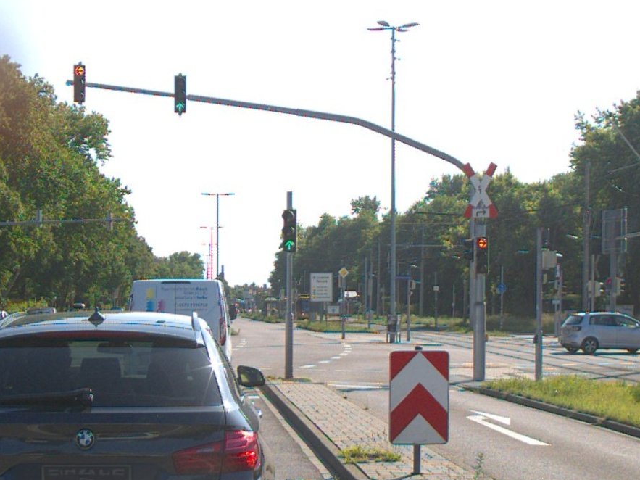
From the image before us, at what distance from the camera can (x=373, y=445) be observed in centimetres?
1177

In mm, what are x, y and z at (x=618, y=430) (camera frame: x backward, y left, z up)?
(-16047, -3967, -2431)

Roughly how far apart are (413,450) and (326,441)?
1079 millimetres

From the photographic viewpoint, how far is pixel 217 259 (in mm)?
77956

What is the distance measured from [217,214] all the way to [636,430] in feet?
208

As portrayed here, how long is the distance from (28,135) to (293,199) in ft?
147

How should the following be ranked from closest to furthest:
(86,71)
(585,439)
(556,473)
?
1. (556,473)
2. (585,439)
3. (86,71)

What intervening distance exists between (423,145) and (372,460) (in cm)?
1744

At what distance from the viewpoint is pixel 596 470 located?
11.4m

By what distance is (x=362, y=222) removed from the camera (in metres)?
10.1

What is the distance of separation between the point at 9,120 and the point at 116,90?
3804cm

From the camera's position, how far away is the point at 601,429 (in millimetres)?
15961

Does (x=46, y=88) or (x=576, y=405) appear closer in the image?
(x=576, y=405)

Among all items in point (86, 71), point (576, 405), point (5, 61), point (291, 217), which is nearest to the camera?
point (576, 405)

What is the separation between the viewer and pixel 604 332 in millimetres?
47831

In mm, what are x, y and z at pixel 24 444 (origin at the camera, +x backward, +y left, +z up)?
(-5068, 1312, -861)

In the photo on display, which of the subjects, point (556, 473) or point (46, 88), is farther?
point (46, 88)

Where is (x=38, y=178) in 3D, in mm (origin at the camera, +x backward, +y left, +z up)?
(-65397, 15959, 3358)

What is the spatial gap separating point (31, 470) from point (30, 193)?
6283 centimetres

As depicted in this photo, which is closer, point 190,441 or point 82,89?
point 190,441

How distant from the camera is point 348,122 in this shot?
27.3 metres

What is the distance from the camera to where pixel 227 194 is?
78154 mm

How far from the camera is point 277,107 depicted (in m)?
27.2
